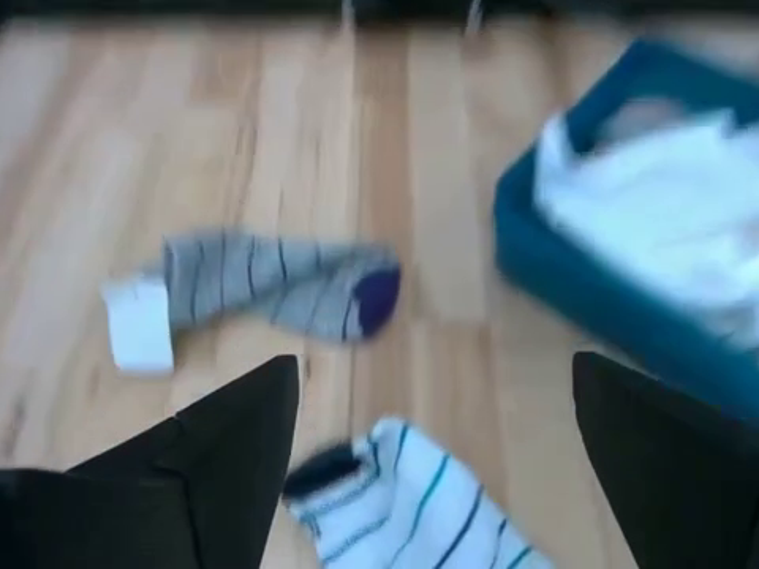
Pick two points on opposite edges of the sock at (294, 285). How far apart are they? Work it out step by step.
True span ~ 13.1 cm
Endpoints: (163, 278), (398, 292)
Apparent span = sqrt((398 - 163)**2 + (292 - 278)**2) = 235 px
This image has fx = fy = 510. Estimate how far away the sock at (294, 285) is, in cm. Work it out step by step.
Distance = focal length * true span / apparent span = 510 * 13.1 / 235 = 28.4 cm
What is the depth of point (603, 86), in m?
0.309
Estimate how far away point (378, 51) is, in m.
0.428
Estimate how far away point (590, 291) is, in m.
0.261
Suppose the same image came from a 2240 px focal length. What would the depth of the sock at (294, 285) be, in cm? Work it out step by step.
Distance = focal length * true span / apparent span = 2240 * 13.1 / 235 = 124.9 cm
